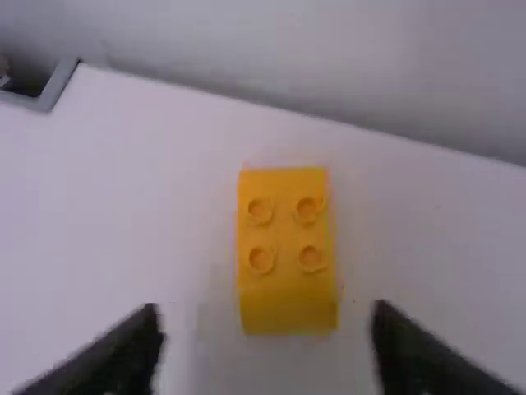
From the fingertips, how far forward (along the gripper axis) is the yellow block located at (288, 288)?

Approx. 0.4 in.

